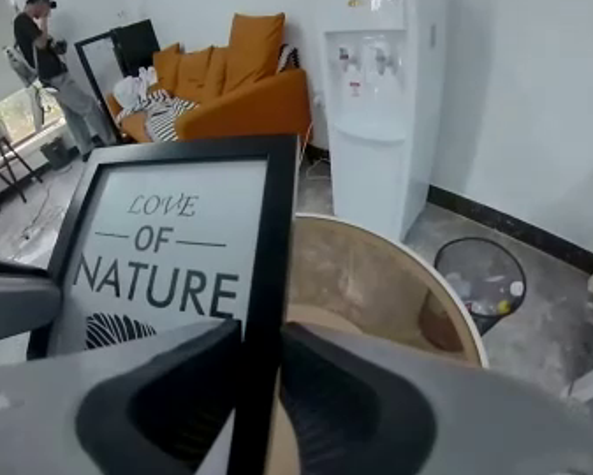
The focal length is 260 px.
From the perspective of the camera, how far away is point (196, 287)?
4.70 inches

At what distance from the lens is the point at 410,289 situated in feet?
1.554

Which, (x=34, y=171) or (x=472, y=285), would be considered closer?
(x=472, y=285)

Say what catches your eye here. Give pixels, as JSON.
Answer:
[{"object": "water dispenser", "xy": [377, 83]}]

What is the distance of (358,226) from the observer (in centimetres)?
51.3

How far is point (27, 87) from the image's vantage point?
142.8 centimetres

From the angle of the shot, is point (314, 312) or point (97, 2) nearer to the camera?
point (314, 312)

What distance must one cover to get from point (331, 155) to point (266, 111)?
40.1 cm

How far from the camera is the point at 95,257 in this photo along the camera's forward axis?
129 millimetres

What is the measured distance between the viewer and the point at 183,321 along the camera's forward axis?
0.379ft

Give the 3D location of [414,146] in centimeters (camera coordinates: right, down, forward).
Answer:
(35.0, -25.3, 72.7)

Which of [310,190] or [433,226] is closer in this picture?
[433,226]

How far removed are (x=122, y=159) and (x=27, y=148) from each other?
11.216 feet

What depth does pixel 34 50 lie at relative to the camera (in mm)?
1212

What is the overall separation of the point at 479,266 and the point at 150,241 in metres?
0.828

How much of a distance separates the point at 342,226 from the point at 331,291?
186mm

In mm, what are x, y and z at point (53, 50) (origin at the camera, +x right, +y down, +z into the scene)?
(-2065, -1550, 1341)

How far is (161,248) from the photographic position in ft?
0.418
